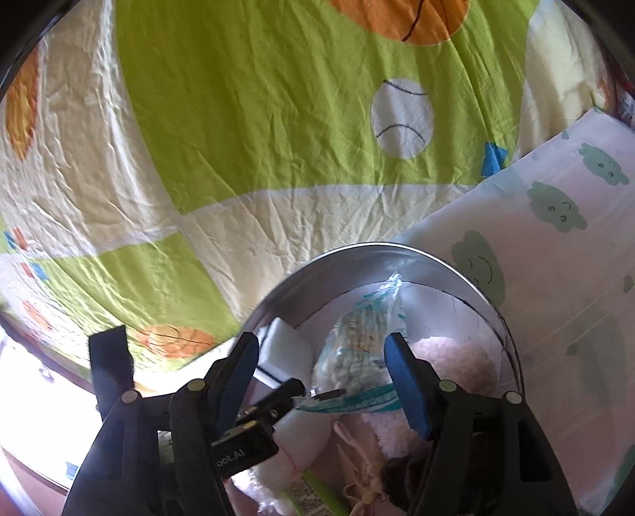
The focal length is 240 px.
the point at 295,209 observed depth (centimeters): 23.1
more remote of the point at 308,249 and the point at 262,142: point at 308,249
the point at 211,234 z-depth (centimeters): 23.1
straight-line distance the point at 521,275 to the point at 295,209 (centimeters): 20.7
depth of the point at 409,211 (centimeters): 23.0
